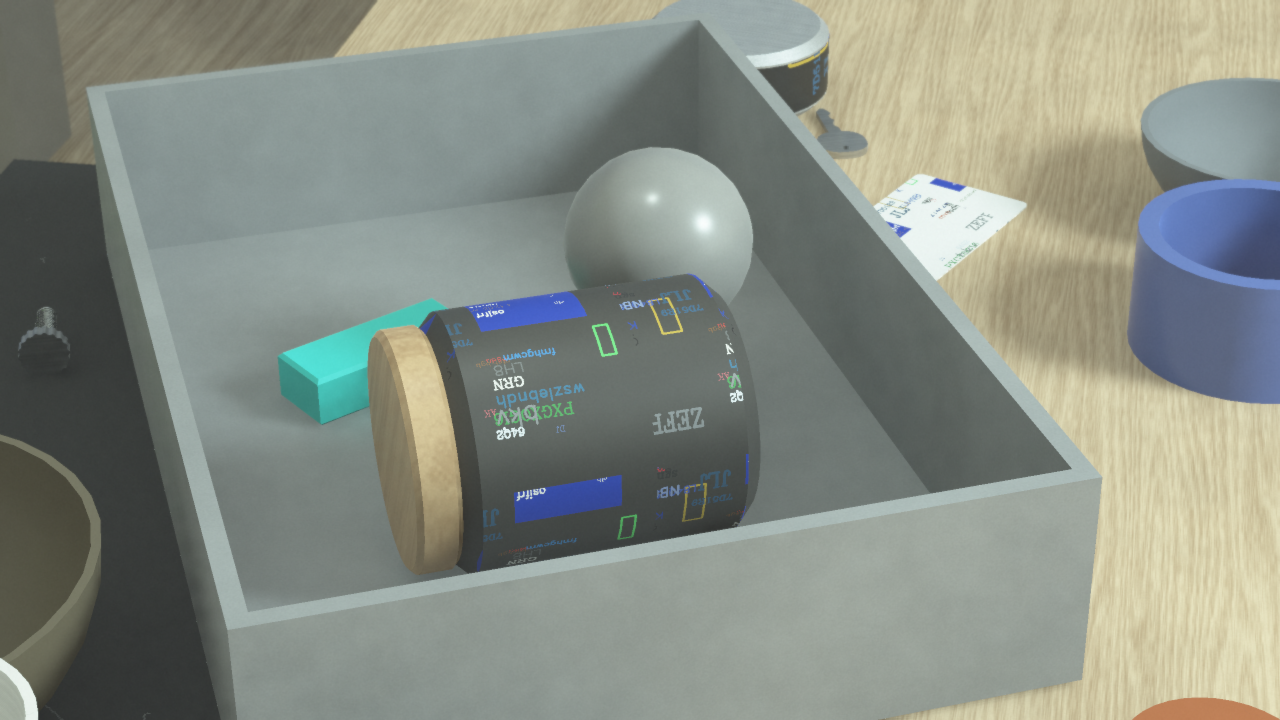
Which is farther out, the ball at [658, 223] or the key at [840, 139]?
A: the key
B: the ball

A

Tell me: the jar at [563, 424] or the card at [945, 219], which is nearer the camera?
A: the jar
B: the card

A

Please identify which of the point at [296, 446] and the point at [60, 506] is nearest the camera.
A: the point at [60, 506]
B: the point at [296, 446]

A

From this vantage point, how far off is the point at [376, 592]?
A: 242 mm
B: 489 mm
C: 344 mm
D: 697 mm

D

